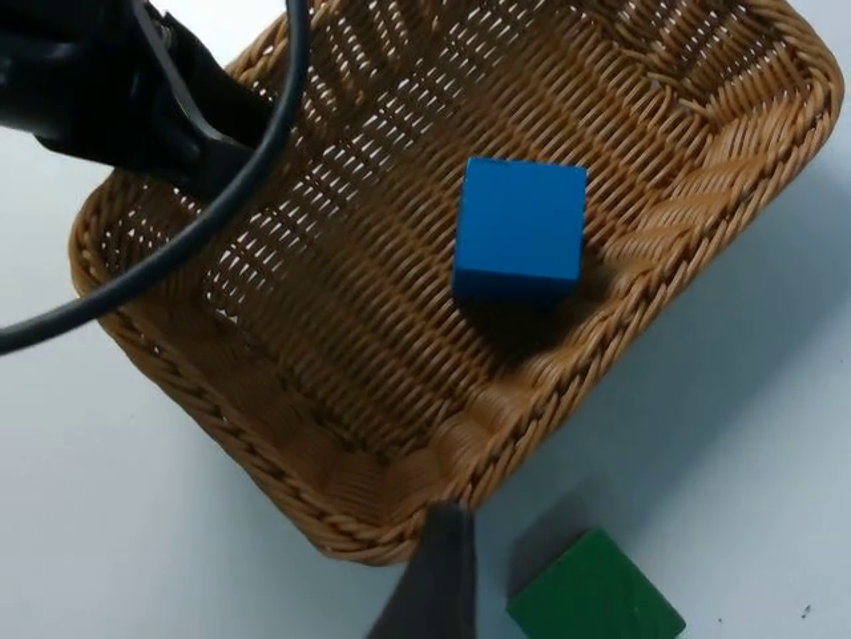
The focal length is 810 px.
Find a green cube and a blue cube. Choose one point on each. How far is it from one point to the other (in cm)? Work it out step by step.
Green cube: at (595, 594), depth ≈ 30.9 cm
Blue cube: at (519, 230), depth ≈ 33.2 cm
Gap across the image ≈ 14.4 cm
Depth gap = 33.2 - 30.9 = 2.3 cm
Distance = sqrt(gap across the image^2 + depth gap^2) = sqrt(14.4^2 + 2.3^2) = 14.6 cm
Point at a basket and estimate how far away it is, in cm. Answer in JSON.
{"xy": [400, 466], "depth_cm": 35.7}
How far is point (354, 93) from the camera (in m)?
0.397
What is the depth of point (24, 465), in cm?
39.7
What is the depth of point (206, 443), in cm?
39.1
